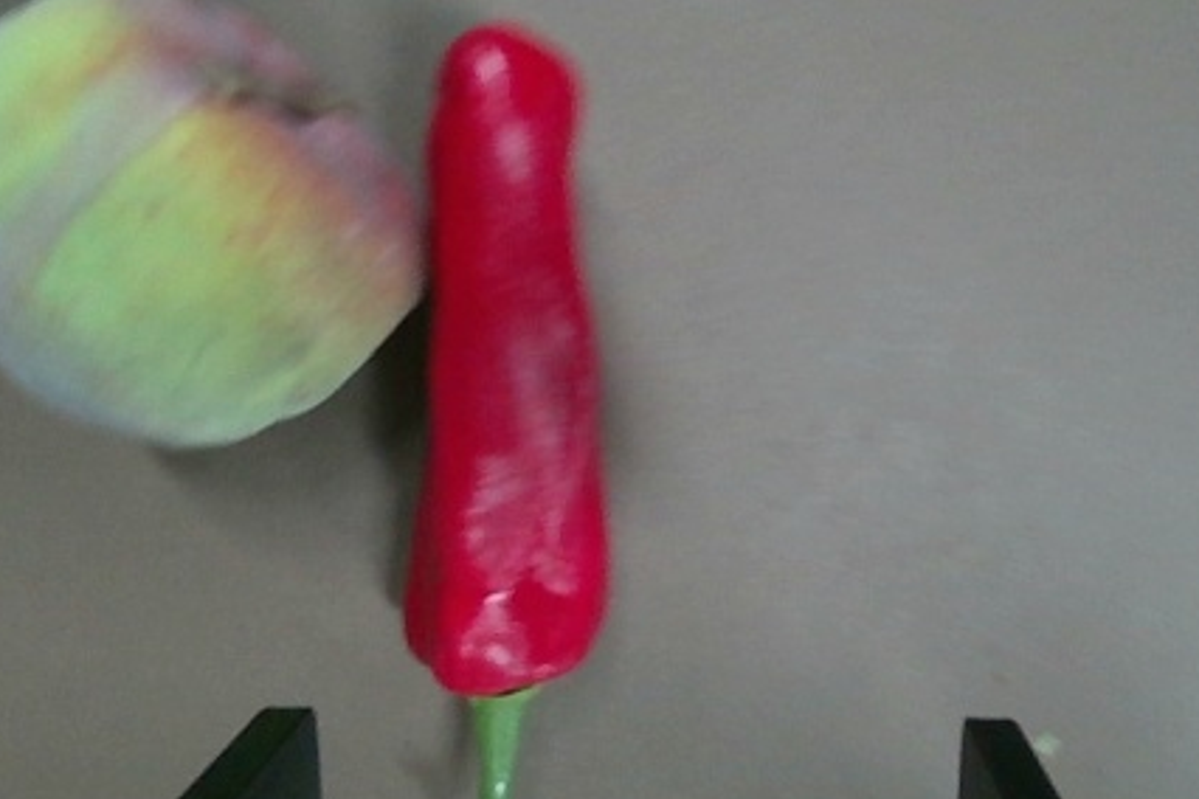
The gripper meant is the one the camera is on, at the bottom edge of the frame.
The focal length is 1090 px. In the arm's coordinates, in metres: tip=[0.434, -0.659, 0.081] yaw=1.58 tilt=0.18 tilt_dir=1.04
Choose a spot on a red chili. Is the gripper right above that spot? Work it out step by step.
Red chili: at (510, 538)
Where the gripper would land: (612, 619)
Offset right in the image: about -0.020 m
Offset up in the image: about 0.023 m
Image right, in the arm's axes = (cos(yaw), sin(yaw)) = (cos(1.58), sin(1.58)) = (-0.009, 1.000)
Image up, in the arm's axes = (-sin(yaw), cos(yaw)) = (-1.000, -0.009)
Move = offset right * image right + offset up * image up = -0.020 * (-0.009, 1.000) + 0.023 * (-1.000, -0.009) = (-0.023, -0.020) m
Goal = tip + move = (0.434, -0.659) + (-0.023, -0.020) = (0.411, -0.679) m
Length of the move = sqrt((-0.023)^2 + (-0.020)^2) = 0.030 m
Lined up (within 0.02 m)? 0.030 >= 0.02, so no
